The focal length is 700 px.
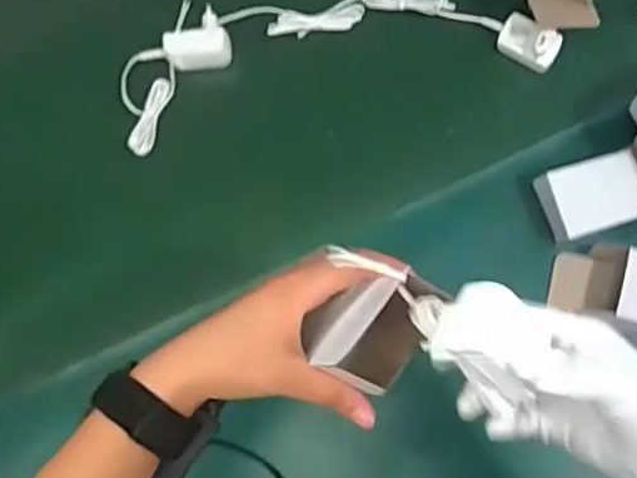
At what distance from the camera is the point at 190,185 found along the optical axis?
0.807 metres

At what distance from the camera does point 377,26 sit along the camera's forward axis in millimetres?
788

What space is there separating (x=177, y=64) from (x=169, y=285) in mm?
239

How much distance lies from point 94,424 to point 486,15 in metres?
0.552

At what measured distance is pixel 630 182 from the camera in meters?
0.616

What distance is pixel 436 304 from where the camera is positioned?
384 mm

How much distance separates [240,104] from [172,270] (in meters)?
0.196

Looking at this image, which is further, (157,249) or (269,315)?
(157,249)

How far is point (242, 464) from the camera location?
0.737 m

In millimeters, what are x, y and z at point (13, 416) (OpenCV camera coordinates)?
(-263, 153, 698)

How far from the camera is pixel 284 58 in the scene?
31.17 inches

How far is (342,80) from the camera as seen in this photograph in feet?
2.637

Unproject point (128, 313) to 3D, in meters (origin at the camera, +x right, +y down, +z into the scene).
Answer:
(-0.191, 0.073, 0.785)

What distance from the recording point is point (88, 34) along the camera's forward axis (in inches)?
30.52

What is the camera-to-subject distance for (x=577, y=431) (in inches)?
14.55

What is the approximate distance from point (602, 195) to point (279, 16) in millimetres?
367

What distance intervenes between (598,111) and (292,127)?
0.344m

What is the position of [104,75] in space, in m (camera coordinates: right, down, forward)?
(-0.222, -0.177, 0.784)

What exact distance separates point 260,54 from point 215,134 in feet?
0.335

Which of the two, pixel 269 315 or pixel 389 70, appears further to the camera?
pixel 389 70
